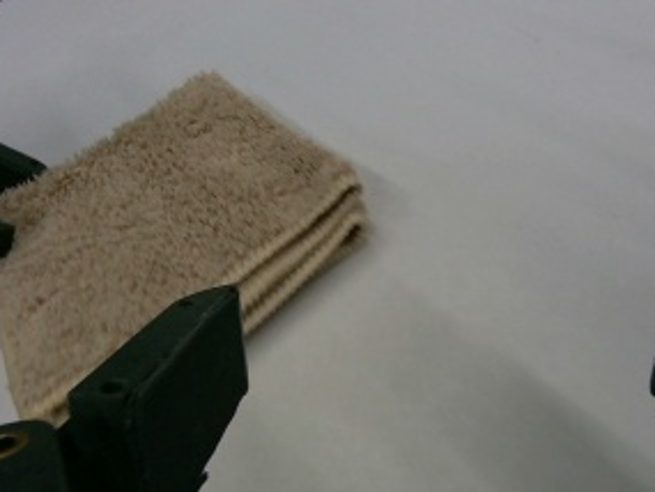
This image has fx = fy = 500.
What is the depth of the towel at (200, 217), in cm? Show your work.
Physical span: about 12.7 cm
Edges: (1, 338), (317, 146)
Span in pixels = sqrt((317 - 1)^2 + (338 - 146)^2) = 370 px
Depth = focal length * physical span / span in pixels = 500 * 12.7 / 370 = 17.2 cm
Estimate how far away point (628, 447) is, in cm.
13.2
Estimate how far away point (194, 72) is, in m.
0.28
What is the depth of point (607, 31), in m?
0.24
